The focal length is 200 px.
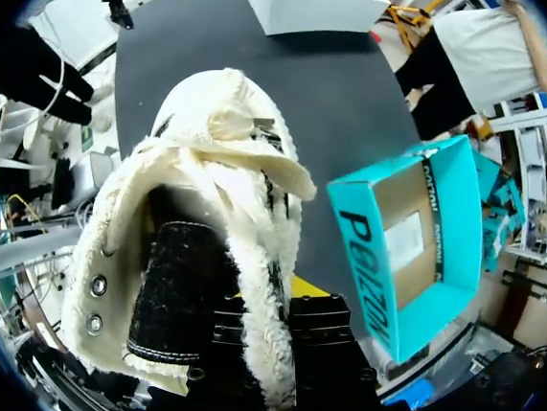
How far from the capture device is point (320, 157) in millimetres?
373

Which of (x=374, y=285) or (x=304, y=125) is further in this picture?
(x=304, y=125)

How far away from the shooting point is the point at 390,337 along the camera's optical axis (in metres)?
0.27

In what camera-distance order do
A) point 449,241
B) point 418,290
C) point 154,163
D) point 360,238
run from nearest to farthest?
point 154,163 → point 360,238 → point 449,241 → point 418,290

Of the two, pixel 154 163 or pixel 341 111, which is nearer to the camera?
pixel 154 163

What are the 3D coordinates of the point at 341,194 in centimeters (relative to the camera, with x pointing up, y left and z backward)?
(1.9, -11.1, -31.8)

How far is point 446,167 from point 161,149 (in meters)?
0.50

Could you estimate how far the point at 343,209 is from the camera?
1.088 feet

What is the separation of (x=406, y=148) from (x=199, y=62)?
0.51m

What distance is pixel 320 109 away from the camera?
1.203 ft

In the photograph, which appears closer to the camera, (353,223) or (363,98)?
(353,223)

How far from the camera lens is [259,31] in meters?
0.34

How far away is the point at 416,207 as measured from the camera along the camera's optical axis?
1.308 feet

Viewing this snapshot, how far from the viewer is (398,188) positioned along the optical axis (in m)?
0.39

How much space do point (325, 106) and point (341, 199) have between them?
0.643 ft

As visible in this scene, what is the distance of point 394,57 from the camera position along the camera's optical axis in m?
1.10

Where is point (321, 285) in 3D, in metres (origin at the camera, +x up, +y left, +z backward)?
(-0.168, -0.098, -0.390)

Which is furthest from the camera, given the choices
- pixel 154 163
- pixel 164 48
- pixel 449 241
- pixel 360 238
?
pixel 449 241

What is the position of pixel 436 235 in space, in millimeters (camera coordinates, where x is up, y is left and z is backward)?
(-79, -420, -395)

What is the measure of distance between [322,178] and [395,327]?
1.004ft

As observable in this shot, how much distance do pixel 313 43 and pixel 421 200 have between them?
0.46 metres

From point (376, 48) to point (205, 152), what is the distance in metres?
0.58

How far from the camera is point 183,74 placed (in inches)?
13.17
